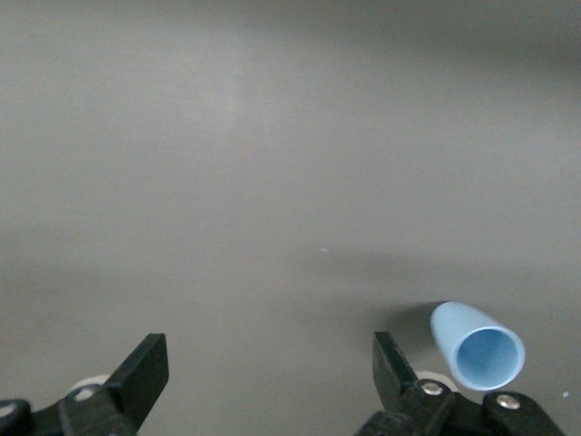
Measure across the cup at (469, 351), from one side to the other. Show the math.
Real size ≈ 8.5 cm
Opposite edges: (453, 375), (492, 318)
Size in pixels = √((492 − 453)² + (375 − 318)²) = 69 px
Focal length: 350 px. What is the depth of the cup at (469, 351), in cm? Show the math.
Distance from the camera = focal length × real size ÷ size in pixels = 350 × 8.5 ÷ 69 = 43.1 cm
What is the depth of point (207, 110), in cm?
46.4
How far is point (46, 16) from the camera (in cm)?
45.2
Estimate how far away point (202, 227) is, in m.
0.489
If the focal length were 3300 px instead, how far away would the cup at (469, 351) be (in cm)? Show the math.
Distance from the camera = focal length × real size ÷ size in pixels = 3300 × 8.5 ÷ 69 = 406.5 cm
